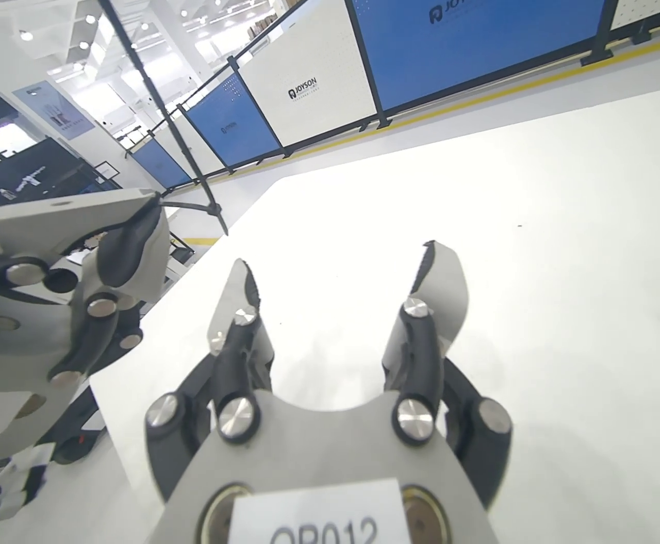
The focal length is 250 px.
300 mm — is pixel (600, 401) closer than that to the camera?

Yes.

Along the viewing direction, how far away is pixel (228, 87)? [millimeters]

Roughly 2461 mm.

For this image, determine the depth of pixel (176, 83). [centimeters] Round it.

Approximately 429 cm.

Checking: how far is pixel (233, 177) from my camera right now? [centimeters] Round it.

Around 309 cm.

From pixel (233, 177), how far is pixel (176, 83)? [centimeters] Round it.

I get 298 cm.

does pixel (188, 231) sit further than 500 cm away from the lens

No.

